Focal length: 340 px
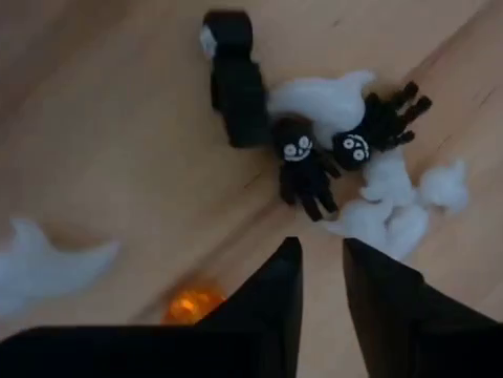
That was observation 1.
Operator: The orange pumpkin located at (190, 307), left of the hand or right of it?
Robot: left
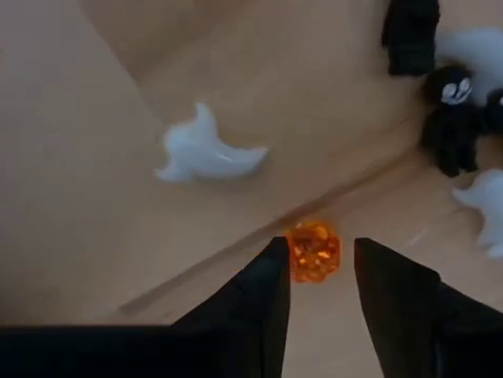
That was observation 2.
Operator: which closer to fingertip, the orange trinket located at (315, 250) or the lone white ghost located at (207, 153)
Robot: the orange trinket
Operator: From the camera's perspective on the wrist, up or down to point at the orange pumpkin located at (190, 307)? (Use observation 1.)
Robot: down
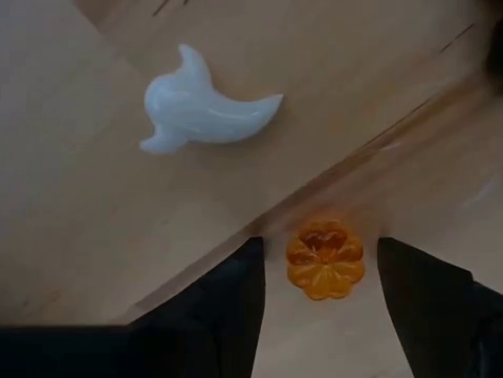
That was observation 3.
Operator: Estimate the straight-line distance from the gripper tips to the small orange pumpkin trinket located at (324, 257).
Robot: 0.4 inches
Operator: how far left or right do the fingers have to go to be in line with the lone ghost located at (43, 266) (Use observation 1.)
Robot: 3.3 inches to the left
